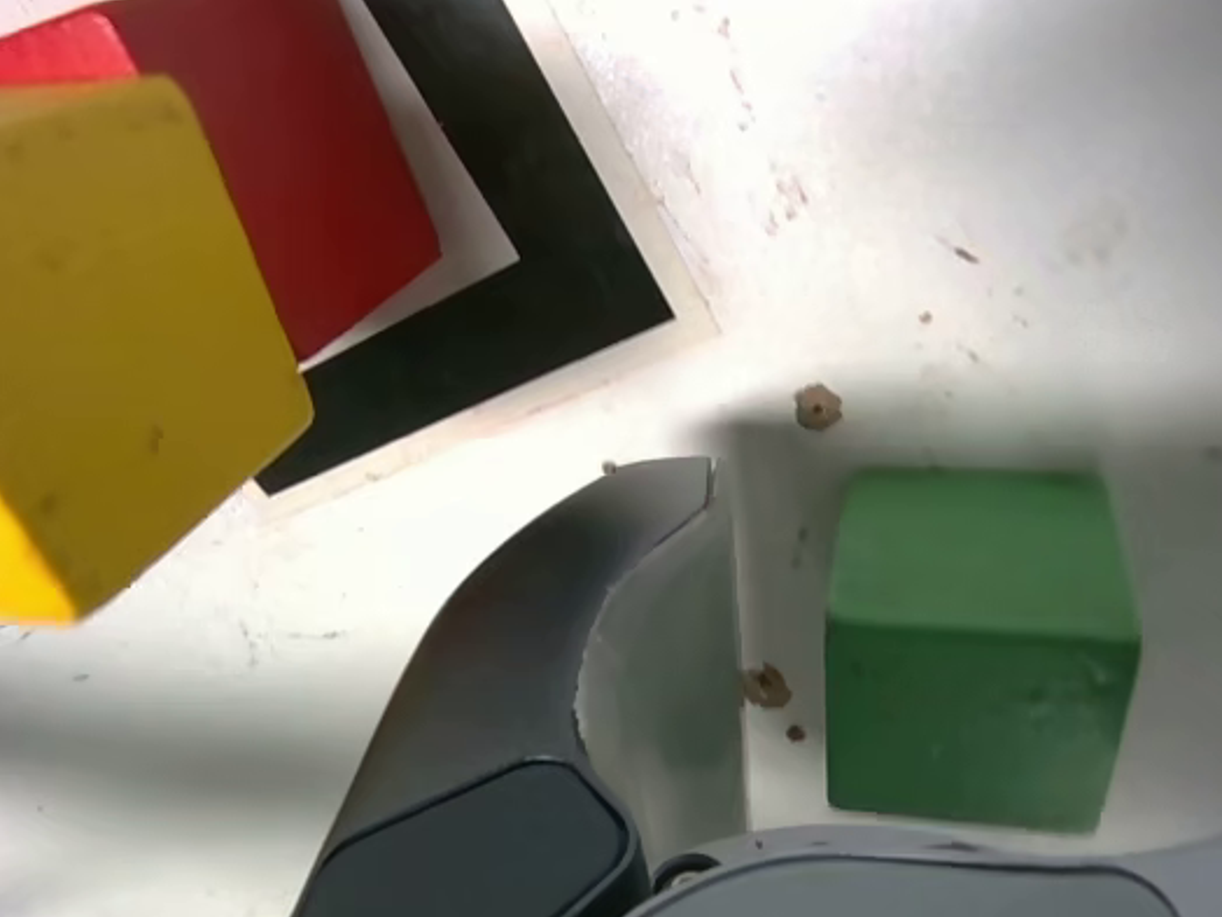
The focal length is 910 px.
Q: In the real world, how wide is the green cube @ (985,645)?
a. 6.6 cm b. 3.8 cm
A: b
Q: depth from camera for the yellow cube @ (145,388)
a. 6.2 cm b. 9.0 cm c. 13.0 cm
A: b
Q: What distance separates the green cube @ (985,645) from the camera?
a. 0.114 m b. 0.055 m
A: a
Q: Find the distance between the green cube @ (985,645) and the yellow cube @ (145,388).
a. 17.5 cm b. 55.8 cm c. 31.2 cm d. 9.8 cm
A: d
